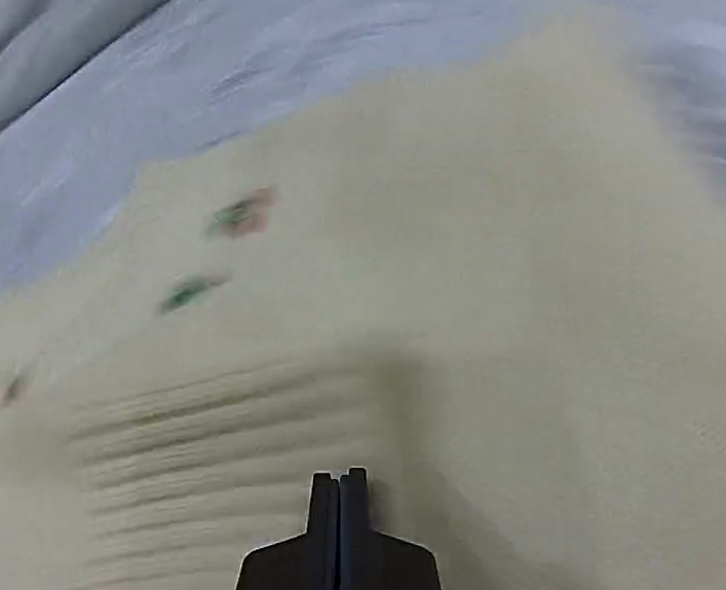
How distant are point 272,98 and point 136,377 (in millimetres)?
166

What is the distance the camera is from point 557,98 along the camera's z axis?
7.46 inches

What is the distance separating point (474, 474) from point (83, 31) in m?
0.670

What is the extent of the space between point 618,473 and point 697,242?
61mm

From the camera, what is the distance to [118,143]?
37.9cm

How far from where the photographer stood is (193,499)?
15.4 cm

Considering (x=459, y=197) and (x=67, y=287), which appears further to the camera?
(x=67, y=287)

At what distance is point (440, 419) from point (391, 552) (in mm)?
48

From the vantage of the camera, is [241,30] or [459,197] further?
[241,30]

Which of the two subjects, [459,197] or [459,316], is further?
[459,197]

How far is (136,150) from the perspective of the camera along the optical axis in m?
0.351

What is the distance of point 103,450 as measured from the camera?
0.180 metres

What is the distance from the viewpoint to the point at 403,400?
5.73 inches

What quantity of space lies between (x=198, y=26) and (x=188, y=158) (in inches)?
10.01

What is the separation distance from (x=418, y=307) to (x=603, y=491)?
68 millimetres

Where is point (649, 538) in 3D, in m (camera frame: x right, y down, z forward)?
(0.053, 0.044, 0.102)

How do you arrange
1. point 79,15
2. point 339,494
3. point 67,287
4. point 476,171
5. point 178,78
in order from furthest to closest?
point 79,15, point 178,78, point 67,287, point 476,171, point 339,494

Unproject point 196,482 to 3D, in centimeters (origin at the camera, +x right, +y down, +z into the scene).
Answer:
(-4.3, 4.8, 15.6)

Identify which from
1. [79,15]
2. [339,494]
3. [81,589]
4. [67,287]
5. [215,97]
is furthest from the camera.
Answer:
[79,15]

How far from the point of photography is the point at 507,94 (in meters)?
0.201

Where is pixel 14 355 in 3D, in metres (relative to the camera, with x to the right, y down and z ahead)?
(-0.151, 0.024, 0.247)

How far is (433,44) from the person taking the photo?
0.862ft

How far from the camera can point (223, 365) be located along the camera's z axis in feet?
0.586
